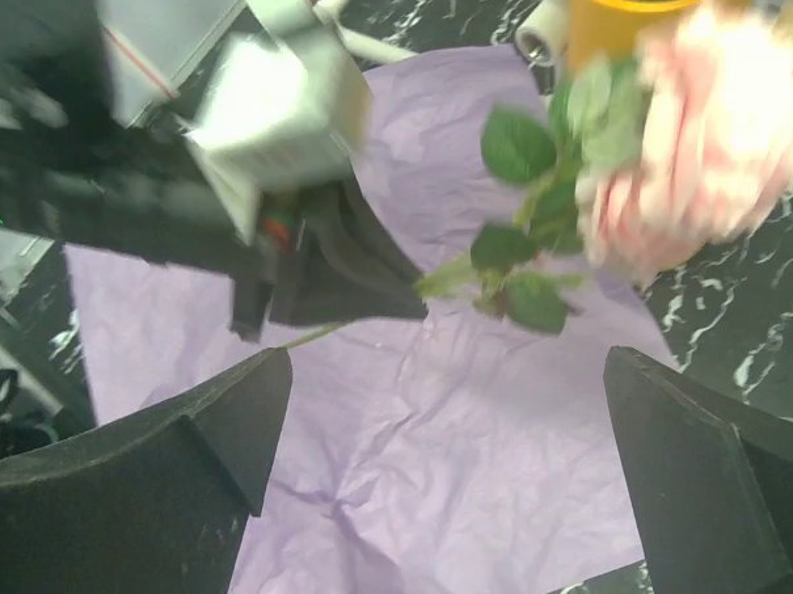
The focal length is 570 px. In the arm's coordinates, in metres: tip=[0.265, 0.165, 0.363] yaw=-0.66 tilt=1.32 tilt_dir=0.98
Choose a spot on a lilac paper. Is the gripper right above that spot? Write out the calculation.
Lilac paper: pixel (447, 492)
Where the gripper would land: (551, 484)
Gap right in the image ≈ -0.086 m
Gap up in the image ≈ -0.003 m
Image right, in the arm's axes = (cos(yaw), sin(yaw)) = (cos(-0.66), sin(-0.66)) = (0.790, -0.613)
Image up, in the arm's axes = (-sin(yaw), cos(yaw)) = (0.613, 0.790)
Move = gap right * image right + gap up * image up = -0.086 * (0.790, -0.613) + (-0.003) * (0.613, 0.790) = (-0.070, 0.050) m
Target = tip + move = (0.265, 0.165) + (-0.070, 0.050) = (0.195, 0.215) m
Length of the move = sqrt((-0.070)^2 + 0.050^2) = 0.086 m
Lined up (within 0.02 m)? 0.086 >= 0.02, so no
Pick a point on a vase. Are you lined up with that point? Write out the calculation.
Vase: pixel (610, 16)
Where the gripper would land: (551, 484)
Gap right in the image ≈ 0.070 m
Gap up in the image ≈ 0.189 m
Image right, in the arm's axes = (cos(yaw), sin(yaw)) = (cos(-0.66), sin(-0.66)) = (0.790, -0.613)
Image up, in the arm's axes = (-sin(yaw), cos(yaw)) = (0.613, 0.790)
Move = gap right * image right + gap up * image up = 0.070 * (0.790, -0.613) + 0.189 * (0.613, 0.790) = (0.171, 0.106) m
Target = tip + move = (0.265, 0.165) + (0.171, 0.106) = (0.436, 0.271) m
Length of the move = sqrt(0.171^2 + 0.106^2) = 0.201 m
Lined up (within 0.02 m)? 0.201 >= 0.02, so no
